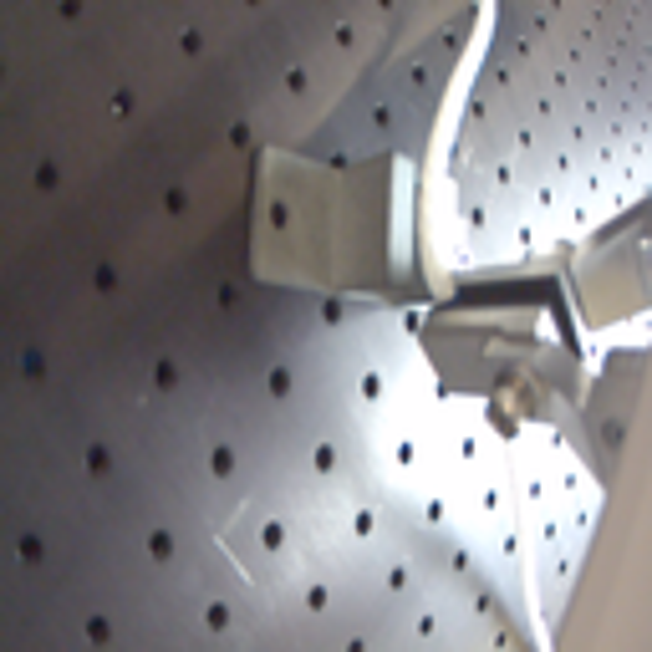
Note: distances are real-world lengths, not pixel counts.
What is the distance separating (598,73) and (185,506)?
288mm

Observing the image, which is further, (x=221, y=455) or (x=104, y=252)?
(x=221, y=455)

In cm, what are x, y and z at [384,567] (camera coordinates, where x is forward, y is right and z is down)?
(17.9, 1.9, 6.2)

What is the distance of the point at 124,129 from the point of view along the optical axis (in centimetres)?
12.7

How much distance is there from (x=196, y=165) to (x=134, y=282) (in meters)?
0.029

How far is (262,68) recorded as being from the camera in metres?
0.151

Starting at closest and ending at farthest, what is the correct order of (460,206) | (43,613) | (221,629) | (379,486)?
(43,613), (221,629), (379,486), (460,206)

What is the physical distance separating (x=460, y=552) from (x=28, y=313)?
0.563 feet

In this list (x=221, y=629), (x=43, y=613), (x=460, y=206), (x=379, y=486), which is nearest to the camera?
(x=43, y=613)

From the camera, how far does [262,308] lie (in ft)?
0.497

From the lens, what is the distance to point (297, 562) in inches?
6.24

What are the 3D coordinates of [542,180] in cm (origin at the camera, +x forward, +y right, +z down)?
(23.7, 10.0, -5.3)

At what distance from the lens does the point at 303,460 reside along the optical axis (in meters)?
0.160

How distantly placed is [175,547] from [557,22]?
0.262m

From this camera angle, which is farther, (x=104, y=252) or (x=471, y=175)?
(x=471, y=175)

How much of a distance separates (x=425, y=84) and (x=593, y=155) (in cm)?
13.9

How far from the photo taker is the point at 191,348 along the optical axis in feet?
0.456

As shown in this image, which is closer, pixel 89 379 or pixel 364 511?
pixel 89 379

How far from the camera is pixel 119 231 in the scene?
0.418 ft

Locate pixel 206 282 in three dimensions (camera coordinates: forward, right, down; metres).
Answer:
(0.142, -0.033, -0.010)

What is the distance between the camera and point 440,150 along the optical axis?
15.0 centimetres

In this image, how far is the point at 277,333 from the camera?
155 mm
